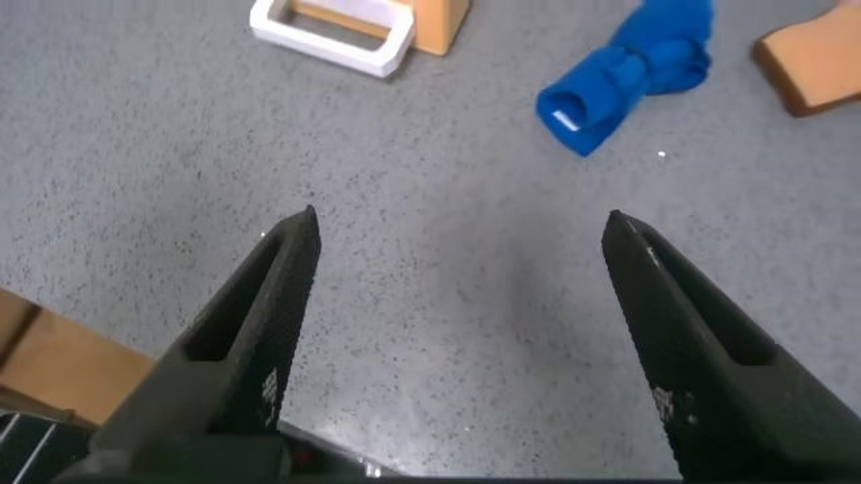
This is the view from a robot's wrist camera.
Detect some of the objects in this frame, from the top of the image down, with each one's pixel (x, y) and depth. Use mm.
- blue rolled cloth: [661, 49], 358 mm
- orange wooden block: [814, 66], 376 mm

